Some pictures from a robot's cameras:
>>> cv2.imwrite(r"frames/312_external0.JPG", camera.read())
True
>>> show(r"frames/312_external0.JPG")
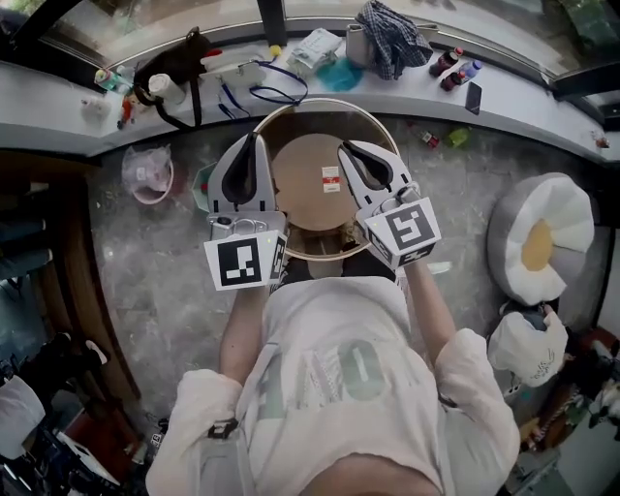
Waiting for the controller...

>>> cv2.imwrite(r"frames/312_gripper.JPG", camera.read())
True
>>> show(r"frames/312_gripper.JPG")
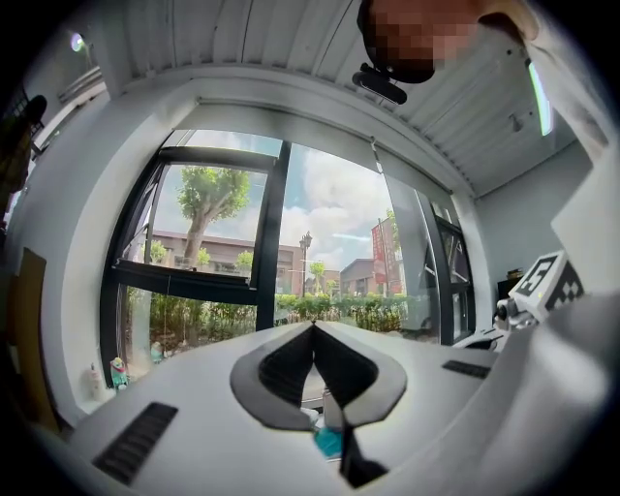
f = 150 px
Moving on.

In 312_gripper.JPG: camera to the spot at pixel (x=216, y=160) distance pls I'd estimate 76.2 centimetres.
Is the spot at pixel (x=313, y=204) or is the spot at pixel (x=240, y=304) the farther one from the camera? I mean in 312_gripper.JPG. That's the spot at pixel (x=313, y=204).
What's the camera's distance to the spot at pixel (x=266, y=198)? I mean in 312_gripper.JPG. Maybe 75.3 centimetres.
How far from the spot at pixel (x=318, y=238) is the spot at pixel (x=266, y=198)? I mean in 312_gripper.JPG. 36.5 centimetres
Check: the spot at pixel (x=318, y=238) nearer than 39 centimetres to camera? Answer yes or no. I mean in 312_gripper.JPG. no
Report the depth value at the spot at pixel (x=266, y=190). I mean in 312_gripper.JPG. The camera is 77.0 centimetres from the spot at pixel (x=266, y=190).
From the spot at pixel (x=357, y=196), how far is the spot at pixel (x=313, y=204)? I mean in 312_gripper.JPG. Just about 38.5 centimetres.
